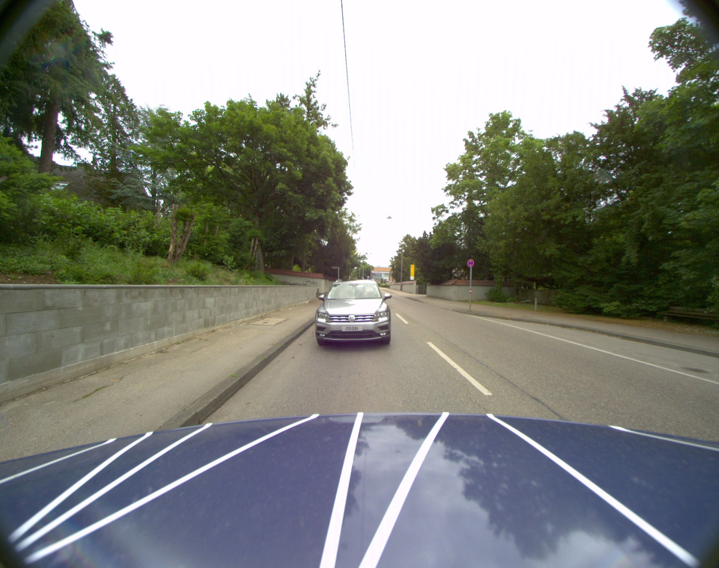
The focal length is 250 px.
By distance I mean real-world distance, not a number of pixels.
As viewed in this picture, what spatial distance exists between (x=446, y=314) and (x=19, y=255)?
47.5 feet

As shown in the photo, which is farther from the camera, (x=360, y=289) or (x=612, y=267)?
(x=612, y=267)

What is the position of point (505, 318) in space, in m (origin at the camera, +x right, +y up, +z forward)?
(6.94, -1.54, 12.13)

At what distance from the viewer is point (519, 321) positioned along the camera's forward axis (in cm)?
1137

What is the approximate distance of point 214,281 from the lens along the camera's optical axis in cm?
948

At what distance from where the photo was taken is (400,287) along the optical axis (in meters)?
56.7

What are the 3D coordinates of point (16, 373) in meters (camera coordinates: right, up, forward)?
(-3.91, -0.98, 2.86)

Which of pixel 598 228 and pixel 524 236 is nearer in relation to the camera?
pixel 598 228

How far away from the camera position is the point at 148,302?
4.61 meters

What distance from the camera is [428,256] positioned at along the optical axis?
26.3 metres

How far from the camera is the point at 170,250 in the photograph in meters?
8.71

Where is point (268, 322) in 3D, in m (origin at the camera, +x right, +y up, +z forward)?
(-3.40, -1.32, 9.33)

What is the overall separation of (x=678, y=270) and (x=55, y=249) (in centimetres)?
1762

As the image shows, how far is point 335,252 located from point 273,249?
26.5 feet

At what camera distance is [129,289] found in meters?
5.70

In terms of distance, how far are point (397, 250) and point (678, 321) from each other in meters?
54.4

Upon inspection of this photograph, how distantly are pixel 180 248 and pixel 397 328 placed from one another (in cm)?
815

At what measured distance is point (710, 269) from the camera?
9.79 m

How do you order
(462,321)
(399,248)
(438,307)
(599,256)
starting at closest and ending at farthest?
(462,321) → (599,256) → (438,307) → (399,248)

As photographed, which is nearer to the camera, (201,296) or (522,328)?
(201,296)

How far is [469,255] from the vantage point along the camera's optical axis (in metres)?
25.5

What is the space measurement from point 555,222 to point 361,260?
2625 cm

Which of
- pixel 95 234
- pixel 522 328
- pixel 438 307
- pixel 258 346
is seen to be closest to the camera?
pixel 258 346
